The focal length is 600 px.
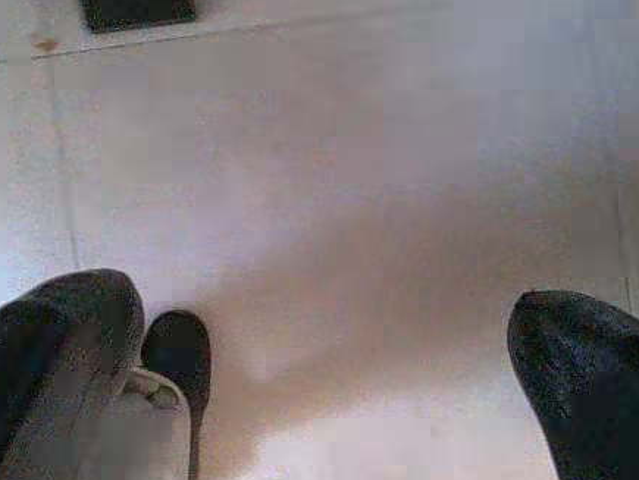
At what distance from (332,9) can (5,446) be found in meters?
0.625

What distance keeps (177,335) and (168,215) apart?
0.408 ft

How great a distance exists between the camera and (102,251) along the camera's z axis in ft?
1.995

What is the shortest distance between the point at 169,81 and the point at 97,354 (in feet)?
1.894

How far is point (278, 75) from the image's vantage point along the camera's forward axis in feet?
2.040

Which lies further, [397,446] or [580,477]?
[397,446]

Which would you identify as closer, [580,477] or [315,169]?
[580,477]

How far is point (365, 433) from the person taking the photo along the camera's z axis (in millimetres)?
626

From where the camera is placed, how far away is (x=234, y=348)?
0.616 m

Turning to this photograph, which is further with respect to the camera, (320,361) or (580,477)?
(320,361)

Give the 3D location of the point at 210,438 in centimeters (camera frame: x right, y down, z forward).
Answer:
(-11.4, 20.7, 61.6)

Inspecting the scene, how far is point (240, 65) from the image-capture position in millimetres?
619

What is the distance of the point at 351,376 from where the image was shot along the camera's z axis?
62.4cm

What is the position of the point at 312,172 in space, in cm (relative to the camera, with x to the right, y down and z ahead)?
(-0.8, -7.0, 62.3)

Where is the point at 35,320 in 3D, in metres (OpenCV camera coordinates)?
(-0.036, 0.010, 0.073)

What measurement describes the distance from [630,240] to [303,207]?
35.0 centimetres

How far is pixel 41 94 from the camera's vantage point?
0.605 m

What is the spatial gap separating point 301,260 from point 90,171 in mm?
238

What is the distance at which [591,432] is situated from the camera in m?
0.080

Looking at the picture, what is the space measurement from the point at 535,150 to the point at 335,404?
340mm

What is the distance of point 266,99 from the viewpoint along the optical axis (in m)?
0.621
